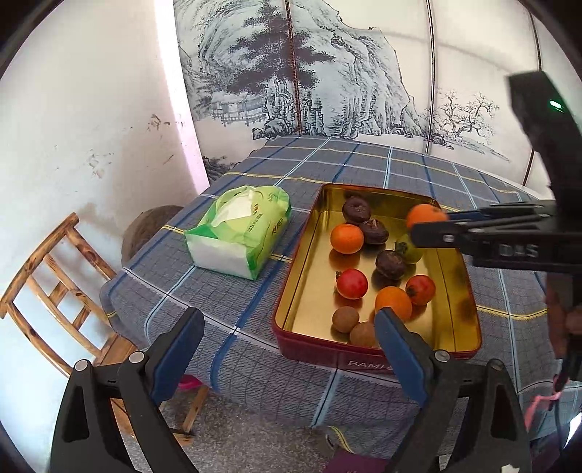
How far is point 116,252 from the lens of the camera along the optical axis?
27.22 inches

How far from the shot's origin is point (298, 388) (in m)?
0.159

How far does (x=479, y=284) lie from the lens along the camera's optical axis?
207 mm

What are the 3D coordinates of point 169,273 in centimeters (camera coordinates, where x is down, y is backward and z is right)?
(3.7, -26.9, -16.1)

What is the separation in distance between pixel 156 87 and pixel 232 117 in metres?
0.398

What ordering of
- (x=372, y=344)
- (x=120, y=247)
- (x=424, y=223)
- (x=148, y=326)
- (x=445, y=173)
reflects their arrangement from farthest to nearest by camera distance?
(x=120, y=247) → (x=445, y=173) → (x=148, y=326) → (x=372, y=344) → (x=424, y=223)

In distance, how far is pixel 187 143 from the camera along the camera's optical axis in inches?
36.07

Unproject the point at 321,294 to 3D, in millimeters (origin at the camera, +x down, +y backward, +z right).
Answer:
(50, -229, 34)

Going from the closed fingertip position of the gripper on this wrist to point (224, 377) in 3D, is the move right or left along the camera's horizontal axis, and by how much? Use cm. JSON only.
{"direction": "left", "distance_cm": 5.9}

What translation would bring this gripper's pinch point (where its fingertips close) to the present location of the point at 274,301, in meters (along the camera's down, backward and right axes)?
(0.022, -0.098, -0.016)

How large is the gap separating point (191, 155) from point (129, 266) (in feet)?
2.830

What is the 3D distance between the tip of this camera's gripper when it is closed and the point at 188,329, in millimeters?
62

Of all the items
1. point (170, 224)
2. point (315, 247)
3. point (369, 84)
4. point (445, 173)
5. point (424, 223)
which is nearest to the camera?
point (424, 223)

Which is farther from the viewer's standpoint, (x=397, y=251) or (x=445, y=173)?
(x=445, y=173)

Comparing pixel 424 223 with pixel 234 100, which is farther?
pixel 234 100

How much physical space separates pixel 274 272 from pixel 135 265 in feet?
0.727

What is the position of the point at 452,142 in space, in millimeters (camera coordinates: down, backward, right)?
(-383, -595, 600)

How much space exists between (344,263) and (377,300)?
3.03 inches

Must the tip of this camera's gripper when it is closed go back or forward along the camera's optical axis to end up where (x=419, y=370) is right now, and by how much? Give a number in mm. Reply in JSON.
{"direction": "back", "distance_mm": 71}

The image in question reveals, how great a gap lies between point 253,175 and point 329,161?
18.4cm

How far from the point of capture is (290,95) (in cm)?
68.3

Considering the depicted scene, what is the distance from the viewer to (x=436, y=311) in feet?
0.635

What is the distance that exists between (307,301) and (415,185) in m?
0.354

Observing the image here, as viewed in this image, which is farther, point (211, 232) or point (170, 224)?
point (170, 224)

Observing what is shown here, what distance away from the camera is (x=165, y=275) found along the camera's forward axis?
0.267 m

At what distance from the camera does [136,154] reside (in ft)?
2.274

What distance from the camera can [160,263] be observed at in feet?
0.935
